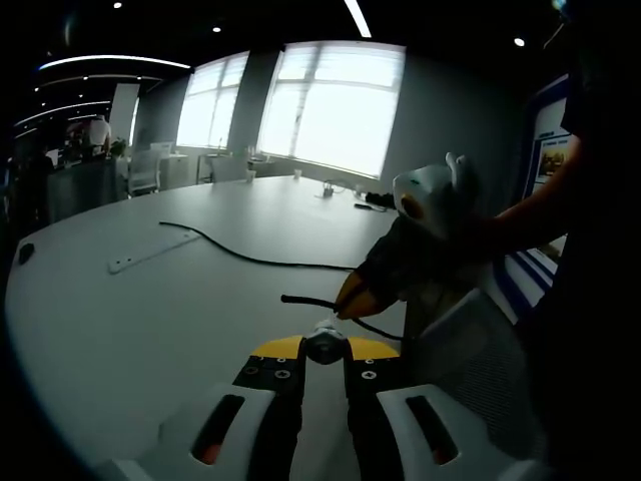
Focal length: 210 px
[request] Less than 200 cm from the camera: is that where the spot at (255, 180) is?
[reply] Yes
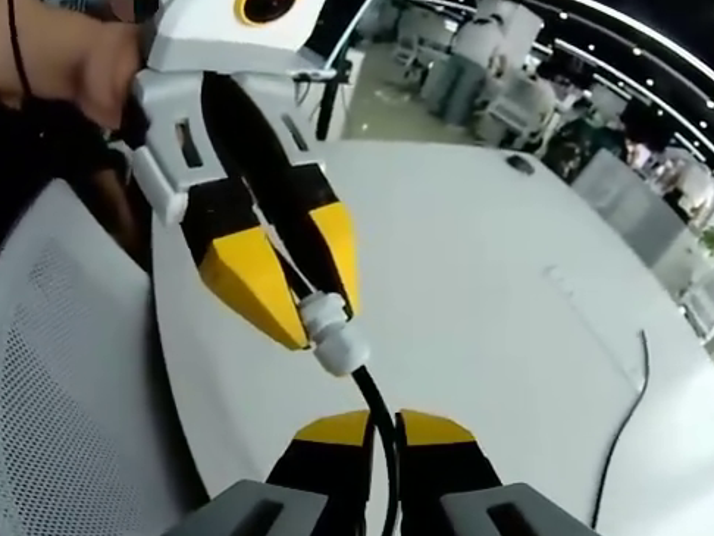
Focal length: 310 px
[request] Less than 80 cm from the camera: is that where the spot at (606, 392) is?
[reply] Yes
